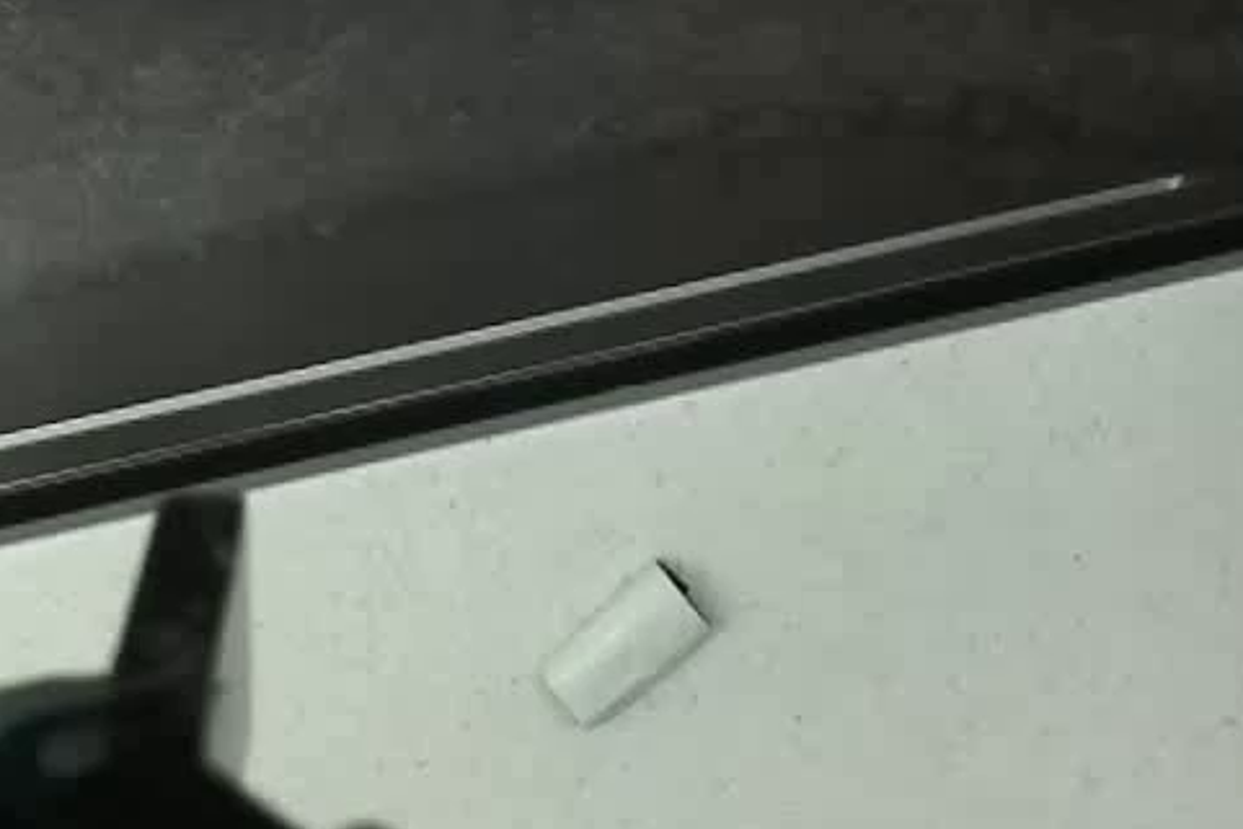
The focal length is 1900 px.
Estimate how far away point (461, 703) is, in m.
0.616
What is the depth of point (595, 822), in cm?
62.3
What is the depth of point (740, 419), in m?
0.609
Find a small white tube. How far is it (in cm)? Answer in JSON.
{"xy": [629, 641], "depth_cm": 60.4}
